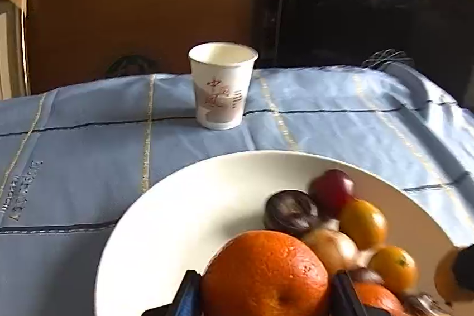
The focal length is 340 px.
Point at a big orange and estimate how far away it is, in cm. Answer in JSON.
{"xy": [268, 293], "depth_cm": 10.3}
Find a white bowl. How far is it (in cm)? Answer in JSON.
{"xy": [159, 252], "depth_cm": 23.1}
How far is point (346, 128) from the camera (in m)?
0.425
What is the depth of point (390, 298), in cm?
16.0
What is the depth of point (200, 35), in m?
1.076
